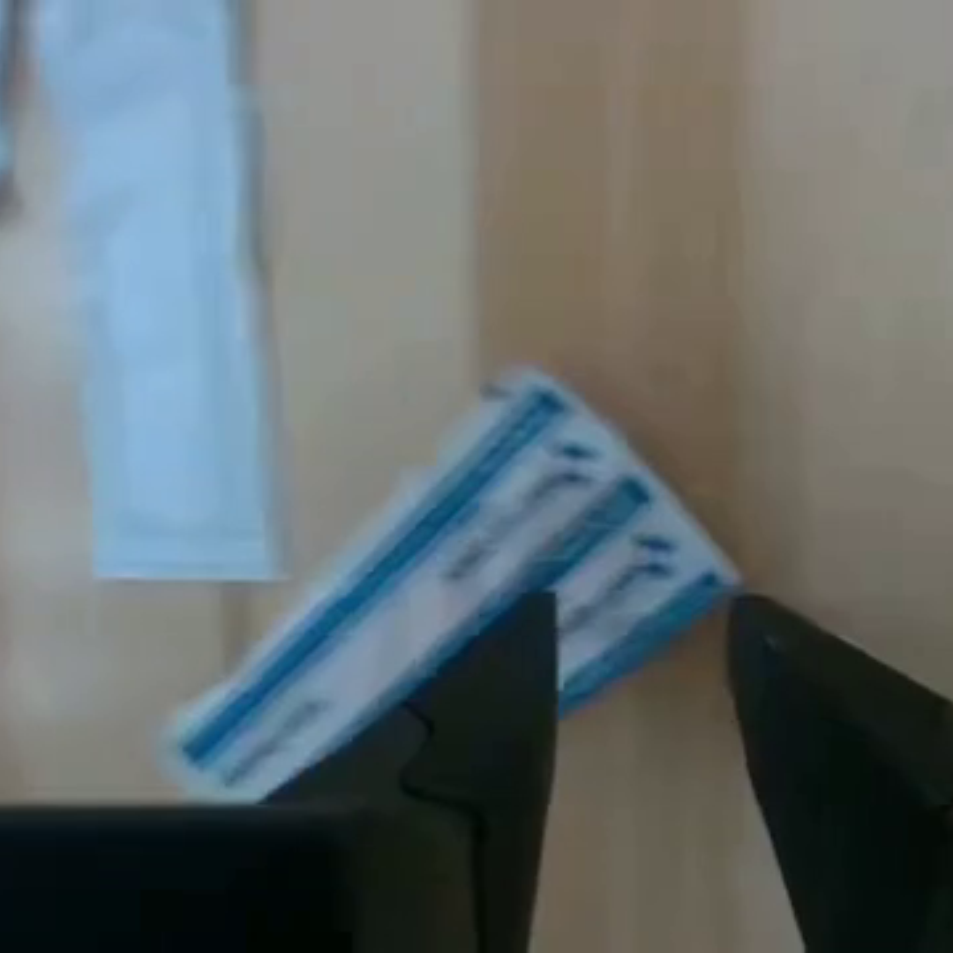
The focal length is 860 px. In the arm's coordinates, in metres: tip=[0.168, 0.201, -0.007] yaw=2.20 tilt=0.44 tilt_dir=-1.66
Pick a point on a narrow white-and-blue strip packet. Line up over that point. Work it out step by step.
Narrow white-and-blue strip packet: at (538, 512)
Going straight down, the gripper lands at: (651, 625)
Gap right in the picture ≈ -0.015 m
Gap up in the picture ≈ 0.015 m
Picture right, in the arm's axes = (cos(yaw), sin(yaw)) = (cos(2.20), sin(2.20)) = (-0.589, 0.808)
Picture up, in the arm's axes = (-sin(yaw), cos(yaw)) = (-0.808, -0.589)
Move = gap right × picture right + gap up × picture up = -0.015 × (-0.589, 0.808) + 0.015 × (-0.808, -0.589) = (-0.003, -0.021) m
Target = tip + move = (0.168, 0.201) + (-0.003, -0.021) = (0.165, 0.180) m
Distance to move = √((-0.003)² + (-0.021)²) = 0.021 m
Lined up before the move (within 0.02 m)? 0.021 ≥ 0.02, so no
